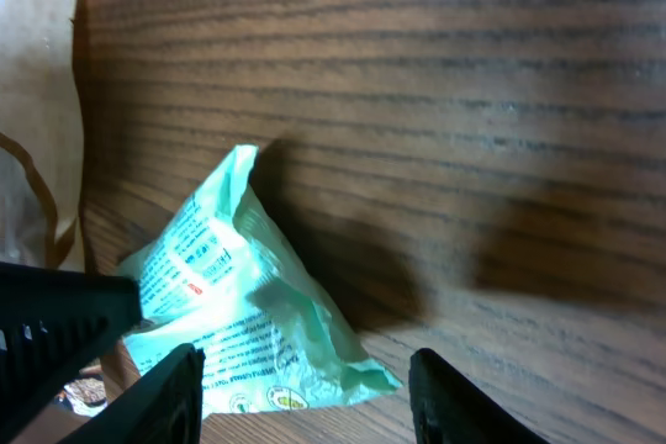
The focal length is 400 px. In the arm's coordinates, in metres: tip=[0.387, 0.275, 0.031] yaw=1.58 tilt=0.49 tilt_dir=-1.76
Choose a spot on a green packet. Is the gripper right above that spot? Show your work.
Green packet: pixel (234, 300)
Where the gripper would land: (341, 335)
Offset right in the image ≈ -0.032 m
Offset up in the image ≈ 0.003 m
Image right, in the arm's axes = (cos(yaw), sin(yaw)) = (cos(1.58), sin(1.58)) = (-0.009, 1.000)
Image up, in the arm's axes = (-sin(yaw), cos(yaw)) = (-1.000, -0.009)
Move = offset right * image right + offset up * image up = -0.032 * (-0.009, 1.000) + 0.003 * (-1.000, -0.009) = (-0.003, -0.032) m
Target = tip + move = (0.387, 0.275) + (-0.003, -0.032) = (0.384, 0.243) m
Distance to move = sqrt((-0.003)^2 + (-0.032)^2) = 0.032 m
Lined up (within 0.02 m)? 0.032 >= 0.02, so no
